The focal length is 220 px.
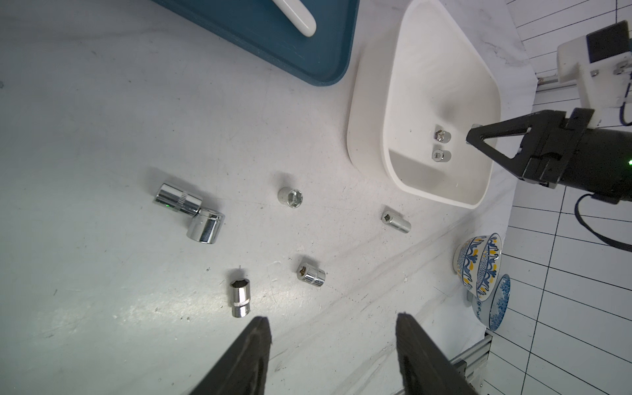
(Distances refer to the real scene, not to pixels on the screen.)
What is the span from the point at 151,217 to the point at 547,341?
86.2 centimetres

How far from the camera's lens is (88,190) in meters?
0.130

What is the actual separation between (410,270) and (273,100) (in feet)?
1.035

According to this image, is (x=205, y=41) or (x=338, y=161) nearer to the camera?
(x=205, y=41)

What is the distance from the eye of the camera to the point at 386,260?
31.7 cm

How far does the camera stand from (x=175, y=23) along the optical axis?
143 mm

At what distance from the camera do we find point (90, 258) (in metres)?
0.134

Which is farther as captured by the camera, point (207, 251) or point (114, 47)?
point (207, 251)

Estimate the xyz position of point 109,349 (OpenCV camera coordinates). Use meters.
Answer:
(-0.142, 0.094, 0.146)

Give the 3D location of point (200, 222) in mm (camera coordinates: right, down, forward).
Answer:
(-86, 17, 154)

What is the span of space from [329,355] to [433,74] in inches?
14.13

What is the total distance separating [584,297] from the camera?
0.524m

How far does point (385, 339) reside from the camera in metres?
0.346

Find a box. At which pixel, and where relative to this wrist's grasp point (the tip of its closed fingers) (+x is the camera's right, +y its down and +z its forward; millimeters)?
(438, 92), offset (162, -190, 221)

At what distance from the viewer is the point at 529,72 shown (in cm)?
57.8

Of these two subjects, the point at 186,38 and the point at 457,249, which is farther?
the point at 457,249

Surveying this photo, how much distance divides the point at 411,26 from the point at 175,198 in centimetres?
25.3

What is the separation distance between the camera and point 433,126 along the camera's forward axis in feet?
1.082
